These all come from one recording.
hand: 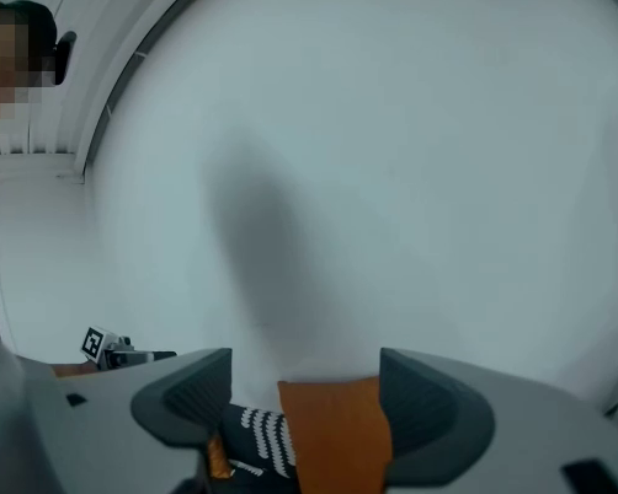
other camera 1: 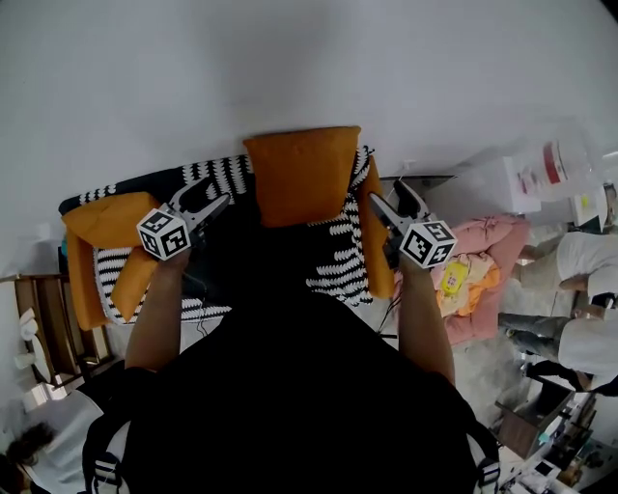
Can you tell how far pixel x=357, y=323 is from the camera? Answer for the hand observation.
378 millimetres

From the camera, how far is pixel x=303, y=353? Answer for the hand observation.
437 millimetres

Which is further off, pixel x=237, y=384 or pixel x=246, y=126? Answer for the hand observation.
pixel x=237, y=384

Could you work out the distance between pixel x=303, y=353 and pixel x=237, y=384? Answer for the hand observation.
374 millimetres

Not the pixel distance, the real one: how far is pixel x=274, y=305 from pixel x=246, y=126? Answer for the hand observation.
469 millimetres

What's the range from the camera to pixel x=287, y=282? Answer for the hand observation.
430 millimetres

